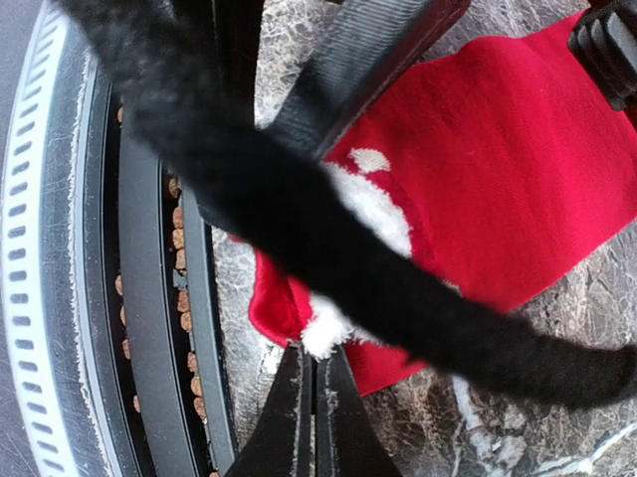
(1) Compute the depth of the spot at pixel (498, 37) in camera coordinates. No need to be exact.
Solution: Approx. 9 cm.
(2) Report the depth value at the spot at pixel (404, 92). No need to be exact.
Solution: Approx. 10 cm.
(3) Depth estimate for the spot at pixel (530, 184), please. No need to be exact.
Solution: Approx. 9 cm.
(4) Give me the range from the camera to the spot at pixel (499, 205). No need to be exact.
Solution: Approx. 9 cm.
(5) Depth to the spot at pixel (186, 208), please. No need to be exact.
Solution: Approx. 11 cm.
(6) Please estimate how far the spot at pixel (530, 184) lies from the spot at pixel (460, 88). No need to be exact.
Solution: Approx. 4 cm.
(7) How far is the spot at pixel (498, 37) from the spot at pixel (404, 92)? No need to be exact.
Solution: Approx. 5 cm.
(8) What's the distance to the spot at pixel (460, 88) from the camera position? No need to be exact.
Solution: Approx. 10 cm.
